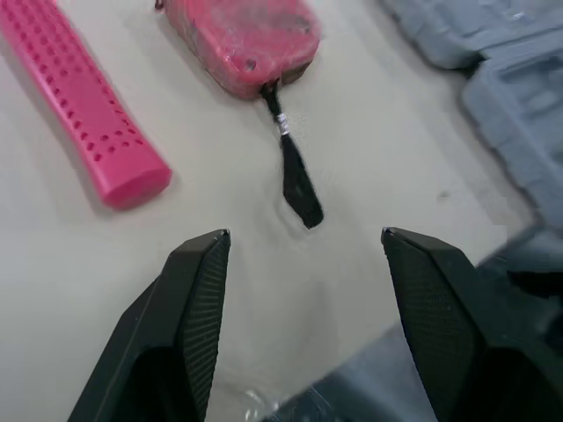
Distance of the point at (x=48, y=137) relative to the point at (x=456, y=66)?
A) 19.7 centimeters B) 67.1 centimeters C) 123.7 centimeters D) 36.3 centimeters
A)
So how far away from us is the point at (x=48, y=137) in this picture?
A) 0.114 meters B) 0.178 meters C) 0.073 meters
A)
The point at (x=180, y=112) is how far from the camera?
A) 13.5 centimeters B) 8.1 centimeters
A)
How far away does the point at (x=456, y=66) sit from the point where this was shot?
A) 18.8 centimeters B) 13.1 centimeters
A)
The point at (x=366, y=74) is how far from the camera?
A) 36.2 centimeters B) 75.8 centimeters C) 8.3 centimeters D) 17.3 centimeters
D)
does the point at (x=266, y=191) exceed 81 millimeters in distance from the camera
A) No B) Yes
B)
